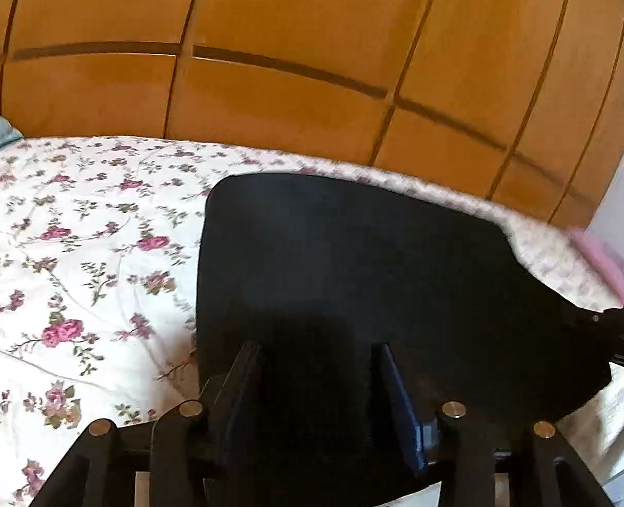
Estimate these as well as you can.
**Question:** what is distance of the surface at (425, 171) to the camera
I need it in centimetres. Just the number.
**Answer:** 65.7

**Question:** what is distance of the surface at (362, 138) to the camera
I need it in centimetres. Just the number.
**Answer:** 58.2

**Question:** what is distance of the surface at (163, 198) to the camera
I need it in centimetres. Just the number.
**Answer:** 31.0

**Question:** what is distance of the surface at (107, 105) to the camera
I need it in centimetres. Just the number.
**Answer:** 42.1

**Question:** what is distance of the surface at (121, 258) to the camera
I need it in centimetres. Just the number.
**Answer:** 21.7

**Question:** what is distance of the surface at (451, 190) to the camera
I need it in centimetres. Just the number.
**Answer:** 65.8

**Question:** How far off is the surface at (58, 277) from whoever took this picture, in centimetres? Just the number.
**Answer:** 17.5

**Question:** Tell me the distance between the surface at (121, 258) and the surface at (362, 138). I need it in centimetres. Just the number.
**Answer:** 49.5

